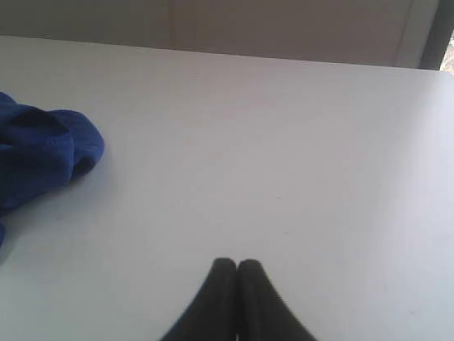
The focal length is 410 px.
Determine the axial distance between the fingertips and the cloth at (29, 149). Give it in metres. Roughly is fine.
About 0.23m, forward only.
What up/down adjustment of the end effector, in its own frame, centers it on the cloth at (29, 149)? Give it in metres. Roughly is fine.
It's 0.02m down in the gripper's frame.
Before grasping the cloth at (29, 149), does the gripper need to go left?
yep
